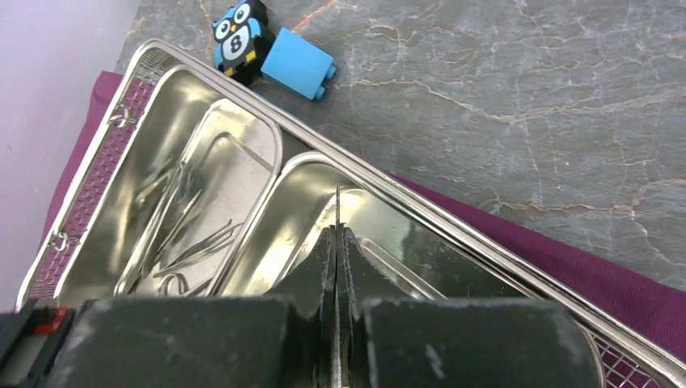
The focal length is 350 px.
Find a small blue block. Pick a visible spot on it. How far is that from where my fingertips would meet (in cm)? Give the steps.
Where the fingertips would meet: pixel (337, 234), depth ≈ 15.0 cm
Small blue block: pixel (298, 66), depth ≈ 23.0 cm
Forward = object depth - fingertip depth = 23.0 - 15.0 = 8.0 cm
Right of the fingertips ≈ -2.6 cm
Down from the fingertips ≈ -10.2 cm
Total distance = sqrt(forward^2 + right^2 + down^2) = sqrt(8.0^2 + (-2.6)^2 + (-10.2)^2) = 13.2 cm
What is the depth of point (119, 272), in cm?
31.8
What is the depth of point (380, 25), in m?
0.23
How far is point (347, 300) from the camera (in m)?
0.07
